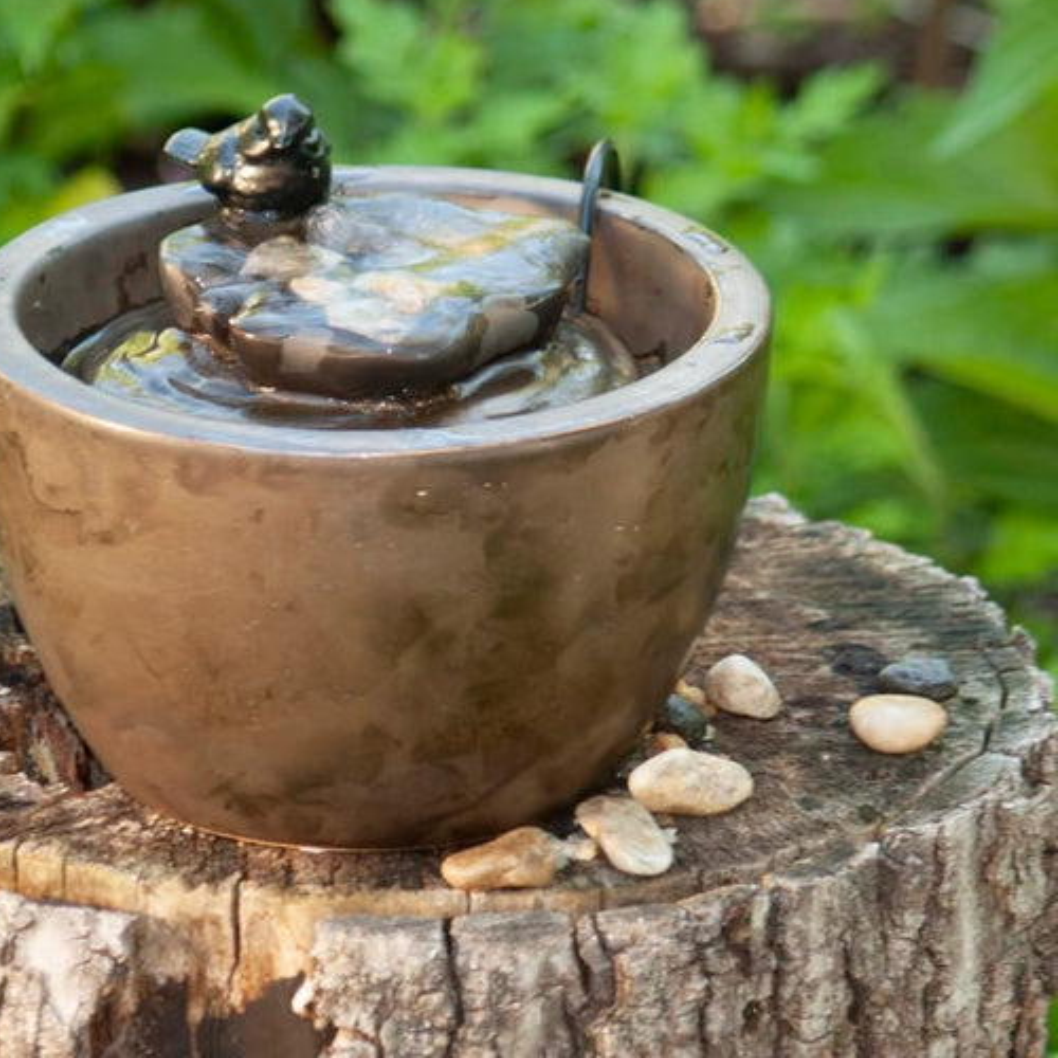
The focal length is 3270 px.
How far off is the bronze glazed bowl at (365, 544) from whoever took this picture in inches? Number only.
38.3
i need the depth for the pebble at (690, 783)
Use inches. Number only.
42.3
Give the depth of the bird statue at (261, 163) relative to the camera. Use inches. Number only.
42.2
